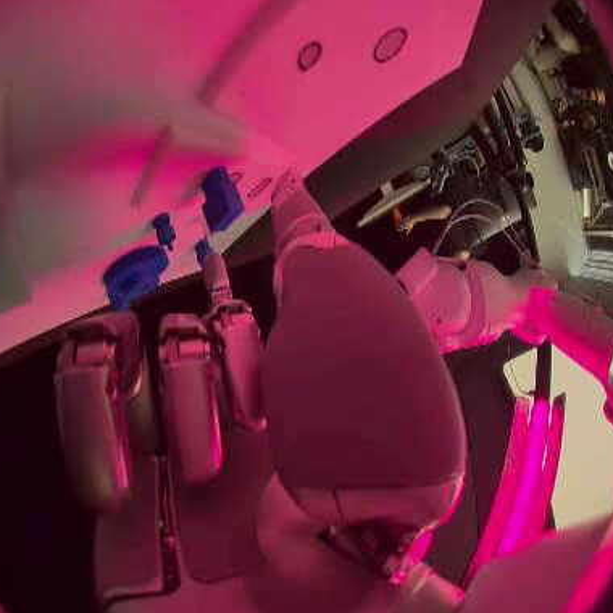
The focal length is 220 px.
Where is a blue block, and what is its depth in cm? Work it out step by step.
Pixel: (221, 195)
Endpoints: (209, 171), (230, 226)
Span in the image = √((230 − 209)² + (226 − 171)²) = 59 px
Actual span ≈ 3.2 cm
Depth = focal length × actual span ÷ span in the image = 220 × 3.2 ÷ 59 = 11.9 cm
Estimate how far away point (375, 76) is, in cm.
10.0
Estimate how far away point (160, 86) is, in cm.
6.0
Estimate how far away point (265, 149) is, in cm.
12.8
